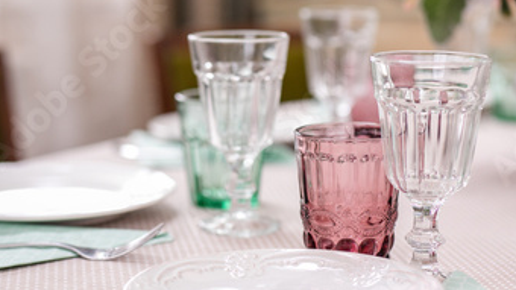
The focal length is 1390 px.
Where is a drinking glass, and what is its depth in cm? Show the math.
Location: (428, 132)
Edge pixels: (425, 271), (431, 52)
Size in pixels = sqrt((431 - 425)**2 + (271 - 52)**2) = 219 px
True size ~ 15.7 cm
Distance = focal length * true size / size in pixels = 1390 * 15.7 / 219 = 99.6 cm
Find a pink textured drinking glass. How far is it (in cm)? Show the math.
Location: (345, 189)
Edge pixels: (328, 123), (361, 252)
Size in pixels = sqrt((361 - 328)**2 + (252 - 123)**2) = 133 px
True size ~ 10.1 cm
Distance = focal length * true size / size in pixels = 1390 * 10.1 / 133 = 105.6 cm
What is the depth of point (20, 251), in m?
1.090
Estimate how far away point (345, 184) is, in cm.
105.3
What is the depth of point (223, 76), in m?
1.177
